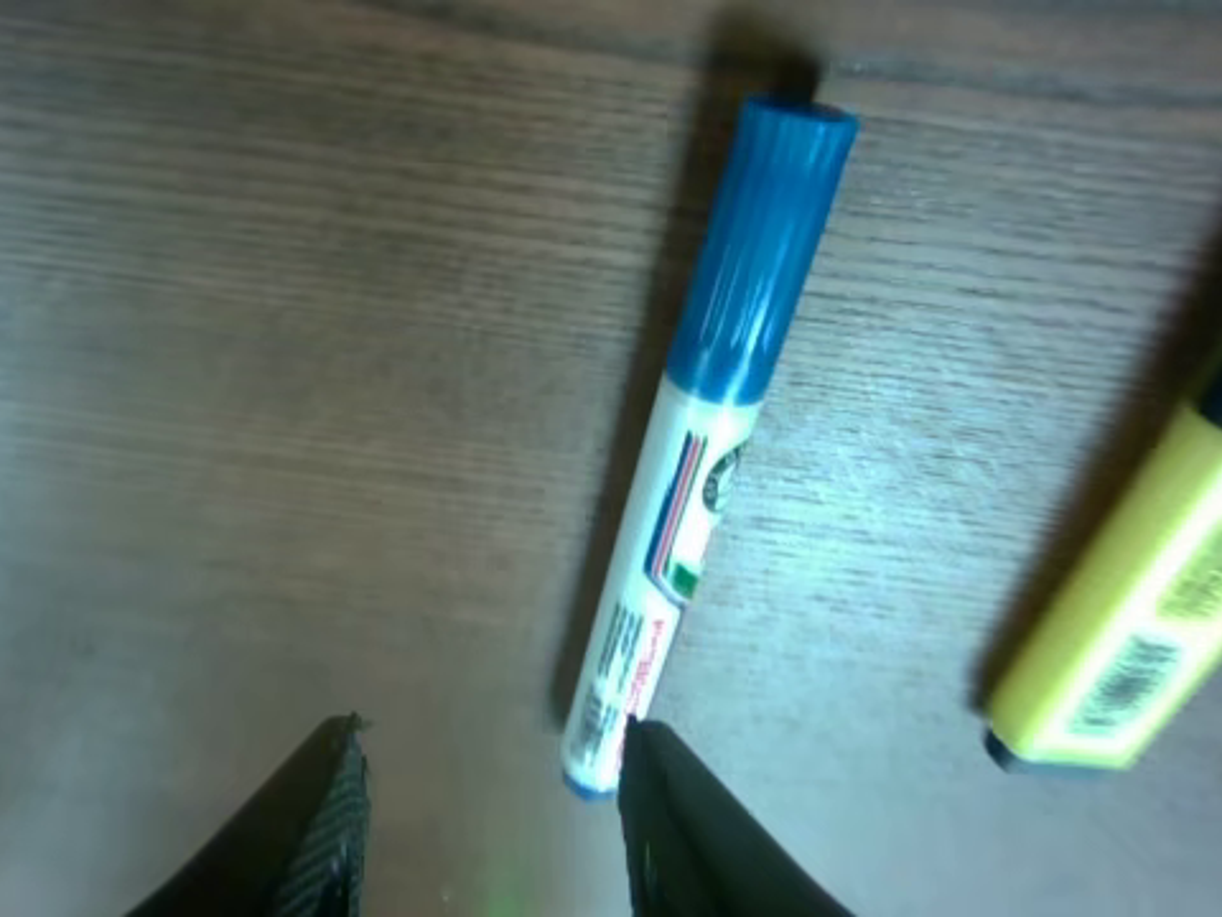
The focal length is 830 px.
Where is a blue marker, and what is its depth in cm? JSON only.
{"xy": [777, 187], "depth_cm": 10.1}
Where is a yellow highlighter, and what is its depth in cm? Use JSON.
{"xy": [1202, 546], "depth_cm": 12.5}
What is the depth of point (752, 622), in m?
0.16
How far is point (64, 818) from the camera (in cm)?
21.8
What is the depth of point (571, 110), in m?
0.11
